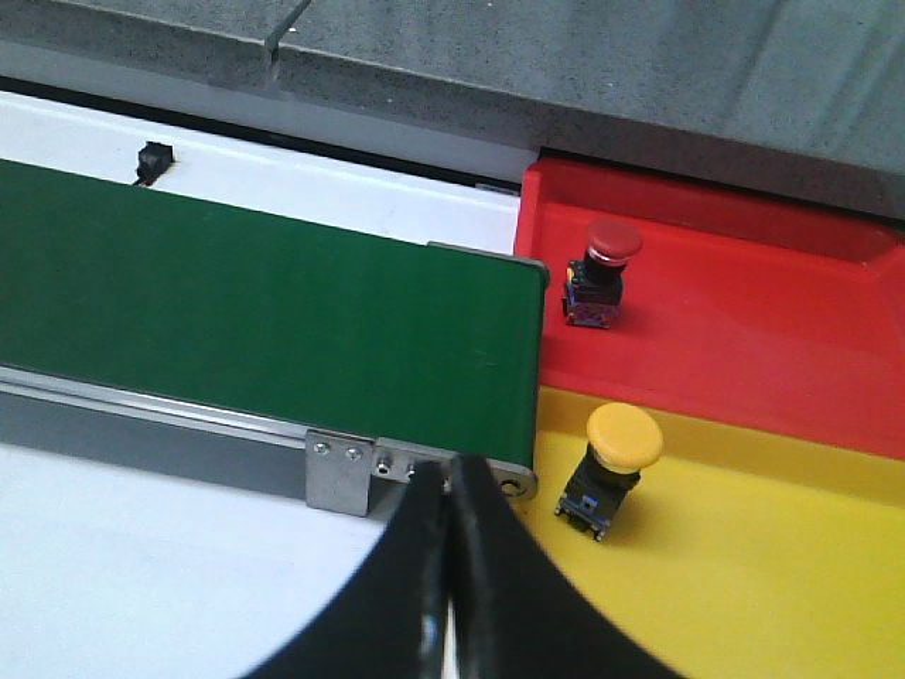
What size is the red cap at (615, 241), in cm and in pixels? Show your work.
Actual size: about 3.5 cm
Edge pixels: (588, 241), (642, 241)
Size in pixels = 642 - 588 = 54 px
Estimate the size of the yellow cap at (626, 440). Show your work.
Actual size: about 3.6 cm
Edge pixels: (610, 403), (640, 469)
Size in pixels = sqrt((640 - 610)^2 + (469 - 403)^2) = 72 px
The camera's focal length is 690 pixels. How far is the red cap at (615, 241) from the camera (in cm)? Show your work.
Distance from the camera = focal length * actual size / size in pixels = 690 * 3.5 / 54 = 44.7 cm
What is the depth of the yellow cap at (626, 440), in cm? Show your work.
Distance from the camera = focal length * actual size / size in pixels = 690 * 3.6 / 72 = 34.5 cm
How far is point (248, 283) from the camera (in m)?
0.391
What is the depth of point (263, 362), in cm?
35.4
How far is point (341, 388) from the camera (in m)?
0.350
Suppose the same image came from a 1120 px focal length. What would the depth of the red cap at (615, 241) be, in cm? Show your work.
Distance from the camera = focal length * actual size / size in pixels = 1120 * 3.5 / 54 = 72.6 cm
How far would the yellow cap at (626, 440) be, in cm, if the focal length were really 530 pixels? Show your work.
Distance from the camera = focal length * actual size / size in pixels = 530 * 3.6 / 72 = 26.5 cm
